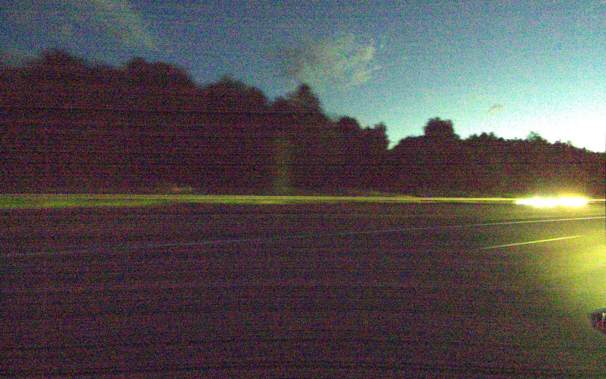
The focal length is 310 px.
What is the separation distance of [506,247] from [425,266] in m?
3.86

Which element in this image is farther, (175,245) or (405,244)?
(405,244)

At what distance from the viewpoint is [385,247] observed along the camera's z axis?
8.23 m

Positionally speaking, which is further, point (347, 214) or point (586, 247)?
point (347, 214)

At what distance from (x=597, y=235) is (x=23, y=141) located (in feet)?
204

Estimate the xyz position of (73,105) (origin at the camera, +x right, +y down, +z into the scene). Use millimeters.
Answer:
(-30641, -10852, 40972)

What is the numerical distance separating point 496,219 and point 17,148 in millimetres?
55698

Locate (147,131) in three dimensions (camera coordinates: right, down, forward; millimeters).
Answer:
(-27115, -9887, 53473)

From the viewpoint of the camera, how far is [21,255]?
6.32m

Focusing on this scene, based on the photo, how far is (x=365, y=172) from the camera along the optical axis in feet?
243

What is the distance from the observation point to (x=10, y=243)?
714 cm

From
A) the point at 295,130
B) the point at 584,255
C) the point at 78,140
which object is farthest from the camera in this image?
the point at 295,130

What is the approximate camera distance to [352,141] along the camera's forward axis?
232 ft

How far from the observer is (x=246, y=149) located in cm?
5170

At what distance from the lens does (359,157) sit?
69969 millimetres

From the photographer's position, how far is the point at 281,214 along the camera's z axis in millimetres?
10898

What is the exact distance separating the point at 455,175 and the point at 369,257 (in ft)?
239

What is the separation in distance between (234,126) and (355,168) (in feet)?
90.2

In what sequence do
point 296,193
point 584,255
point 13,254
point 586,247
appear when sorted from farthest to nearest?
point 296,193 > point 586,247 > point 584,255 > point 13,254

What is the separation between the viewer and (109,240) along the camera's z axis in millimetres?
8142

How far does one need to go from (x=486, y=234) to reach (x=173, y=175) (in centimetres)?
4730

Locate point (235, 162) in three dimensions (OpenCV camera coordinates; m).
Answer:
(-12.53, -4.96, 55.69)

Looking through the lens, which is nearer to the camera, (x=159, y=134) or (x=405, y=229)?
(x=405, y=229)
